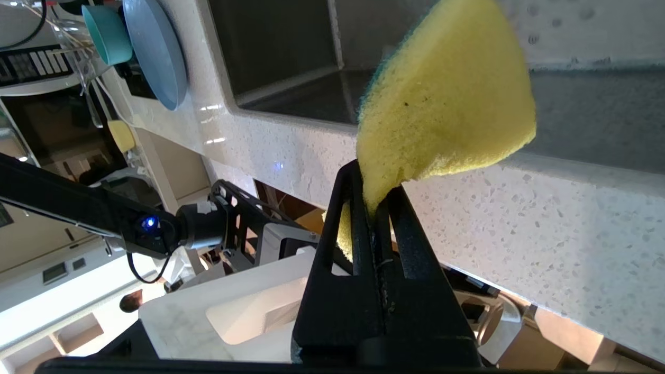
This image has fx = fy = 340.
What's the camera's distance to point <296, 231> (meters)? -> 0.563 m
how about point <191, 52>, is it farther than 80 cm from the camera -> no
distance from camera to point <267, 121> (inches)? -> 16.4 in
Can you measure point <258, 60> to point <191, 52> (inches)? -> 4.1 in
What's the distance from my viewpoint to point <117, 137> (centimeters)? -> 122.4 cm
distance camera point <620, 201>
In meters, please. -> 0.170 m
